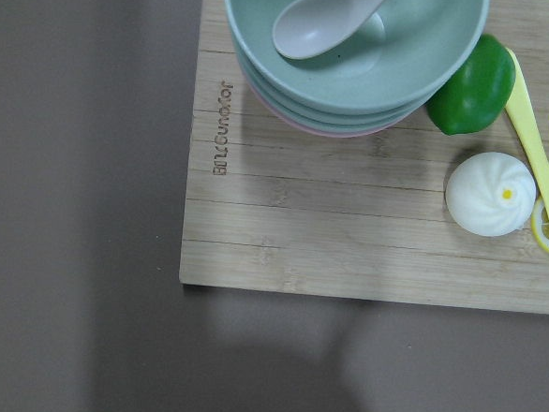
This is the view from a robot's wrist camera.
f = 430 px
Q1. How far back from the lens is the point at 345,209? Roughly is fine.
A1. Somewhere near 32 centimetres.

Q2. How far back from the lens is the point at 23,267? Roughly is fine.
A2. Somewhere near 34 centimetres.

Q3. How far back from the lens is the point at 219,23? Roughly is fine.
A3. Somewhere near 33 centimetres.

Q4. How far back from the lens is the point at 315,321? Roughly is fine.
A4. Somewhere near 34 centimetres.

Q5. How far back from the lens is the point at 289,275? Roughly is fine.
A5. Somewhere near 33 centimetres.

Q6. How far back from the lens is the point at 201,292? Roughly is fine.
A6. Somewhere near 34 centimetres.

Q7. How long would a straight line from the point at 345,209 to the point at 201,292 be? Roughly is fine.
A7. About 13 centimetres apart.

